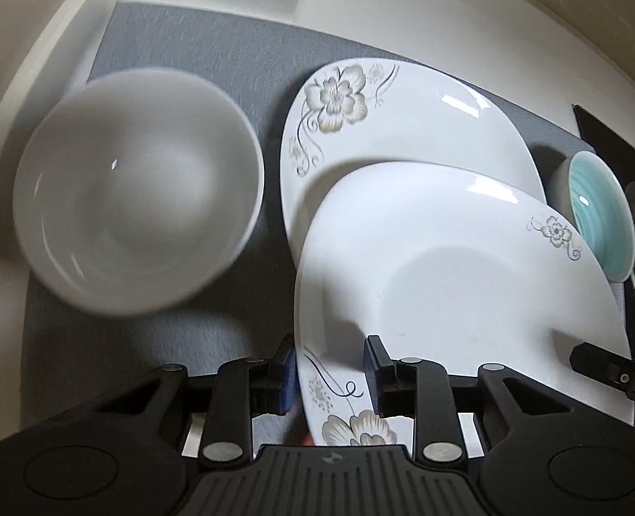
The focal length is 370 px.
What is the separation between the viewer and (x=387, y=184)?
0.19 m

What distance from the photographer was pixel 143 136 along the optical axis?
6.69 inches

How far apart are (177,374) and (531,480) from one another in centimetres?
8.5

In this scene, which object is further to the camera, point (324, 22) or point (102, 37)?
point (324, 22)

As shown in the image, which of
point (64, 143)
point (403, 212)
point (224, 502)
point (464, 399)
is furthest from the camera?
point (403, 212)

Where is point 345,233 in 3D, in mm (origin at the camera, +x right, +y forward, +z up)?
(13, 172, 11)

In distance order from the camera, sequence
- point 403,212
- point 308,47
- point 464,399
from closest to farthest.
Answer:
point 464,399
point 403,212
point 308,47

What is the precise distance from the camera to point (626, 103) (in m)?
0.40

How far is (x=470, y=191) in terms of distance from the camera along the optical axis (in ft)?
0.65

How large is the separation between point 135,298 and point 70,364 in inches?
3.02

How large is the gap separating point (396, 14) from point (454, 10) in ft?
0.30

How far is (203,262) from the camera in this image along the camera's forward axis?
158mm

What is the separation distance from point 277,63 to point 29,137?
0.17m

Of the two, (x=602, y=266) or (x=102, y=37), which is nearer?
(x=102, y=37)

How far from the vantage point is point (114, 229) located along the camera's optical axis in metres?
0.18

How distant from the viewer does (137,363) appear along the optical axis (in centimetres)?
17.4

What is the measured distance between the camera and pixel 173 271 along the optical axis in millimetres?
171

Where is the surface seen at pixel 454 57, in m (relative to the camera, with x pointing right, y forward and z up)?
(0.130, 0.304, 0.194)

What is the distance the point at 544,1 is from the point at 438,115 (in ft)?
0.92

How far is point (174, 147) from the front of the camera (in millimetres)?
183

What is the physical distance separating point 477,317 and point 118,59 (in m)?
0.27

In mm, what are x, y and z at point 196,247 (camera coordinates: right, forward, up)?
(-61, 181, 5)

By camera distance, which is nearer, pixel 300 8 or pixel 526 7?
pixel 300 8
